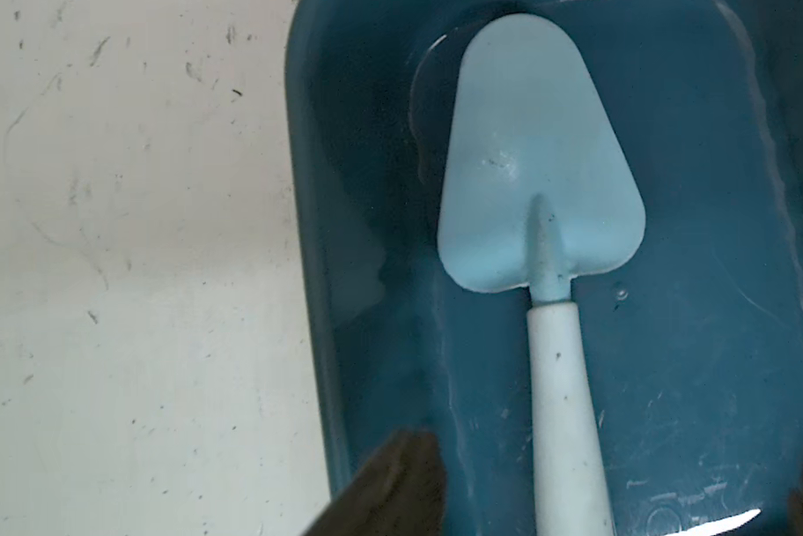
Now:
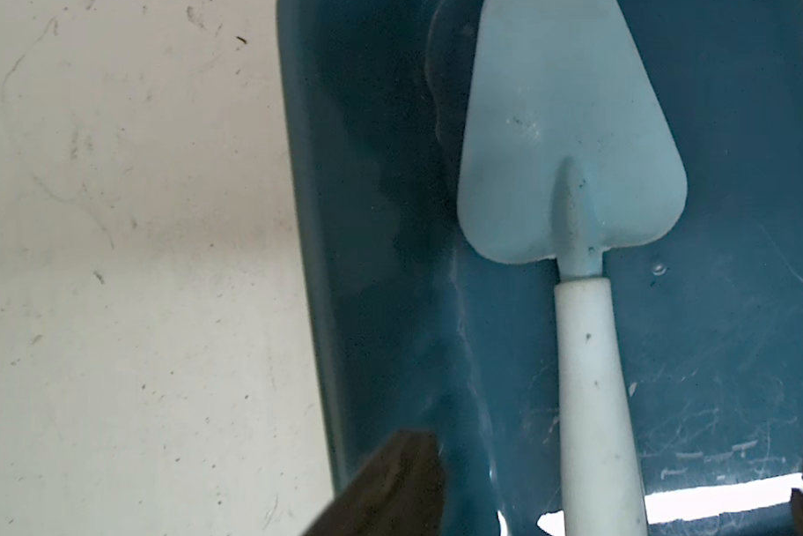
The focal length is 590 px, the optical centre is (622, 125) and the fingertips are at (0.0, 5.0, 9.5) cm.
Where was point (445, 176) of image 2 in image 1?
[426, 214]
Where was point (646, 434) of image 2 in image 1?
[612, 448]
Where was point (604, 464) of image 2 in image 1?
[573, 471]
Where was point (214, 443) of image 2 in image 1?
[201, 474]
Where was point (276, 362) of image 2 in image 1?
[263, 393]
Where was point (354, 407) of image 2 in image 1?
[347, 421]
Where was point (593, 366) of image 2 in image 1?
[562, 382]
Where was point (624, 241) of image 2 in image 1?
[590, 269]
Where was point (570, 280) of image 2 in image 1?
[541, 305]
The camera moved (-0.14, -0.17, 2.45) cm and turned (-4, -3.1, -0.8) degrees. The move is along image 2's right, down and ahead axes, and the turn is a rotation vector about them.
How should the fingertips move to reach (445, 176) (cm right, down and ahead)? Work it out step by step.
Match in image 1: (426, 214)
Lens distortion: small
Without the rotation = (426, 214) rotated by (4, 3.1, 0.8) degrees = (461, 169)
Shift in x = 461 - 445 = 16 px
Pixels from centre = 461 - 622 = -161 px
Depth = (focal length * move right - pixels from centre * move ahead) / shift = (590 * (-0.14) - (-161) * 2.45) / 16 = (-82.6 - (-394.45)) / 16 = 311.85 / 16 = 19.5 cm
Right of the camera = (x - centre x) * depth / focal length = (445 - 622) * 19.5 / 590 = -5.8 cm
Down from the camera = (y - centre y) * depth / focal length = (176 - 125) * 19.5 / 590 = 1.7 cm
Offset = (right, down, depth) - fingertips = (-5.8, 1.7, 19.5) - (0.0, 5.0, 9.5) = (-5.8, -3.3, 10.0) cm
Between the fingers? no
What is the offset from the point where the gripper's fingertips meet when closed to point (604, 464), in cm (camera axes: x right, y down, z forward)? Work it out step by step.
Match in image 1: (573, 471)
Lens distortion: small
Without the rotation = (573, 471) rotated by (4, 3.1, 0.8) degrees = (602, 416)
Shift in y = 416 - 464 = -48 px
Pixels from centre = 416 - 125 = 291 px
Depth = (focal length * move down - pixels from centre * move ahead) / shift = (590 * (-0.17) - 291 * 2.45) / (-48) = (-100.3 - 712.95) / (-48) = -813.25 / (-48) = 16.9 cm
Right of the camera ~ -0.5 cm
Down from the camera ~ 9.1 cm
Offset = (right, down, depth) - fingertips = (-0.5, 9.1, 16.9) - (0.0, 5.0, 9.5) = (-0.5, 4.1, 7.4) cm
Between the fingers? no
